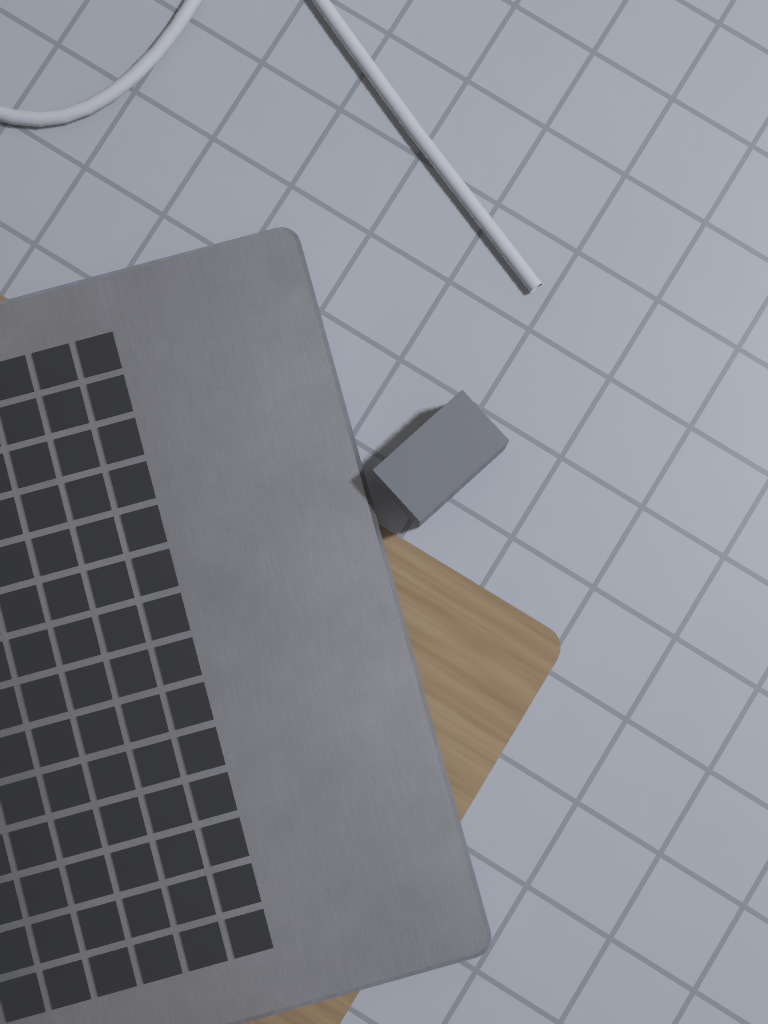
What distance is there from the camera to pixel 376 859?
0.660 metres

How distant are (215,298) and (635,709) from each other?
0.247 m

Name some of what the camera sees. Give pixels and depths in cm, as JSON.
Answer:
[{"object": "block", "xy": [440, 458], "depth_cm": 66.3}]

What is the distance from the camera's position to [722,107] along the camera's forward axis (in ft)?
2.317

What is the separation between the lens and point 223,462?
0.677 meters

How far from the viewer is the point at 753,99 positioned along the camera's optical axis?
0.707 m

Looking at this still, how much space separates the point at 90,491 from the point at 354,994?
234 millimetres

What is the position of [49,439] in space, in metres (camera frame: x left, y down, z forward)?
(0.140, -0.030, 0.678)

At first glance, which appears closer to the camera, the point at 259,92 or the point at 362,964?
the point at 362,964

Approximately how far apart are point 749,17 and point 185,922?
456 mm

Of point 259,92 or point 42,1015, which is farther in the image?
point 259,92

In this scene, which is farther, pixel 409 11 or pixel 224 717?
pixel 409 11

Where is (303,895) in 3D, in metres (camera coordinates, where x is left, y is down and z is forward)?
(0.033, 0.156, 0.658)

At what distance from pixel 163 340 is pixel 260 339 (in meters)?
0.041

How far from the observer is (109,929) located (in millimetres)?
655

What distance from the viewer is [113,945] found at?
65.6 cm

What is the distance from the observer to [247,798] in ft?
2.172

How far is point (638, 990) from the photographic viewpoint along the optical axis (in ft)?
2.186
